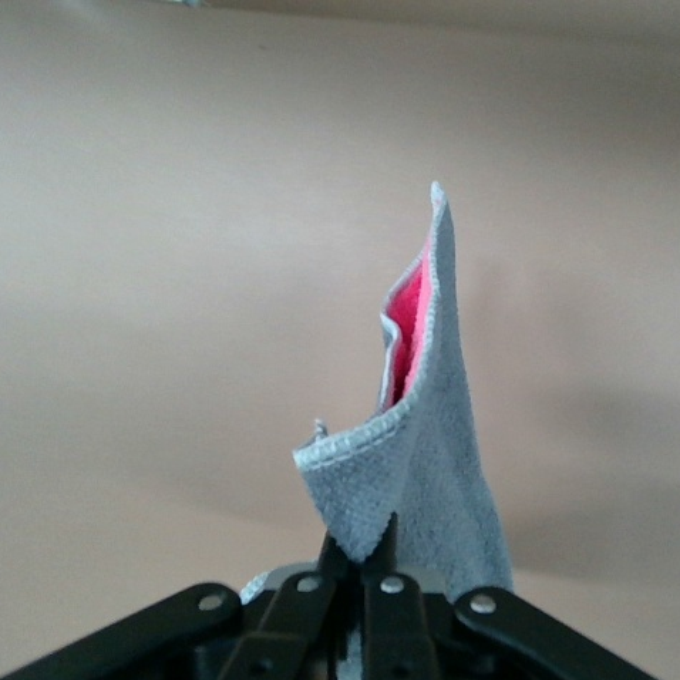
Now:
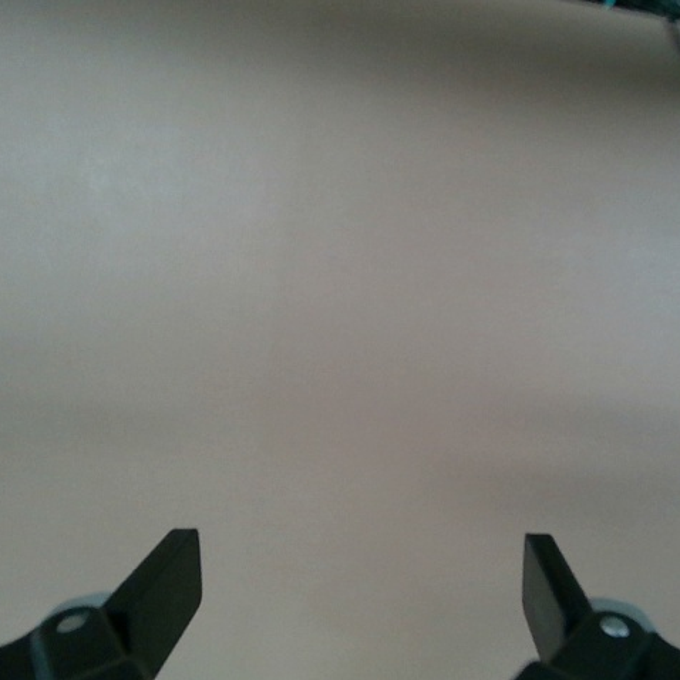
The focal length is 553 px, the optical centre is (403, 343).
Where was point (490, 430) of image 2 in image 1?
out of view
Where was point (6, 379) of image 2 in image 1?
[258, 550]
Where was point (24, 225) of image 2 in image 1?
[296, 361]
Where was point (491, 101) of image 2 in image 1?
out of view
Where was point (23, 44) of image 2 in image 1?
[315, 140]
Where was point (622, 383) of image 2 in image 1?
out of view
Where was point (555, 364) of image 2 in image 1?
out of view
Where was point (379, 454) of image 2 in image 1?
out of view
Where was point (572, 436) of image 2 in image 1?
out of view
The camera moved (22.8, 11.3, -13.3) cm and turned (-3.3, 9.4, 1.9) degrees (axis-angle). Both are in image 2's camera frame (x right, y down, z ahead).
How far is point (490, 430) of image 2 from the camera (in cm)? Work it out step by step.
Same point in image 1: out of view, so can't triangulate
Estimated depth ≈ 59.5 cm
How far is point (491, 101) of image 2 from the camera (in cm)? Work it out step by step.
Same point in image 1: out of view, so can't triangulate
Estimated depth ≈ 55.1 cm
